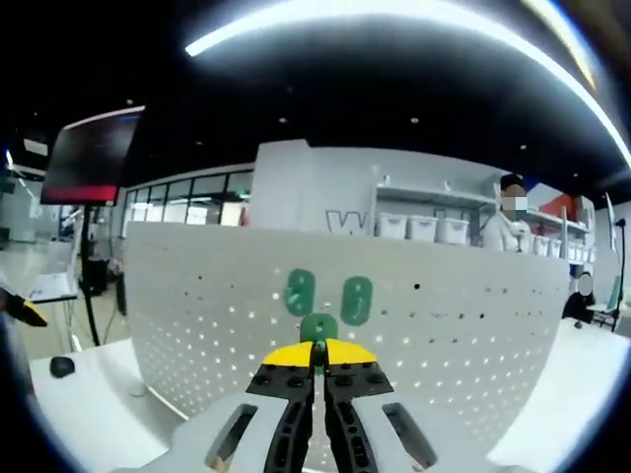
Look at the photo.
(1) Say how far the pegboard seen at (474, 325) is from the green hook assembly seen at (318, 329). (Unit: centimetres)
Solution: Approximately 15.5 centimetres.
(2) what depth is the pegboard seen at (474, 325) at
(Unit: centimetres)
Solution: Estimated at 15.0 centimetres.
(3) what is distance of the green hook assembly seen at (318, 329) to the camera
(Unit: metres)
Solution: Looks like 0.126 metres.
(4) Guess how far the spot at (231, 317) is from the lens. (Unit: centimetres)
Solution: That's 20.5 centimetres.
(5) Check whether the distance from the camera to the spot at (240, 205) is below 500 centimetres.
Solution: yep
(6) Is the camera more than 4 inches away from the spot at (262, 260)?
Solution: yep
